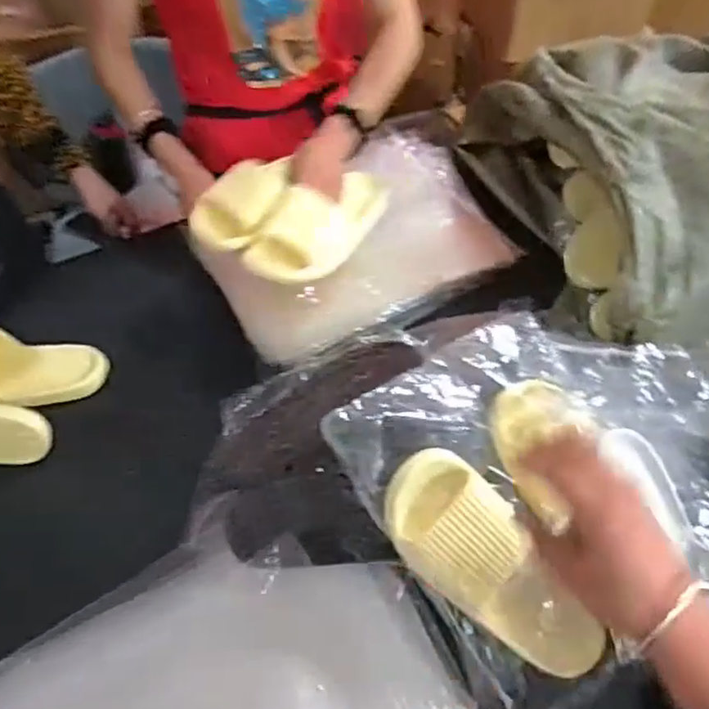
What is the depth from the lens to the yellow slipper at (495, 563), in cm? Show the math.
Opposite edges: (396, 472), (593, 669)
Actual size parallel to the image plane ≈ 26.5 cm
Apparent size = √((593 - 396)² + (669 - 472)²) = 279 px
Focal length ≈ 620 px
Distance = focal length · actual size / apparent size = 620 · 26.5 / 279 = 58.9 cm
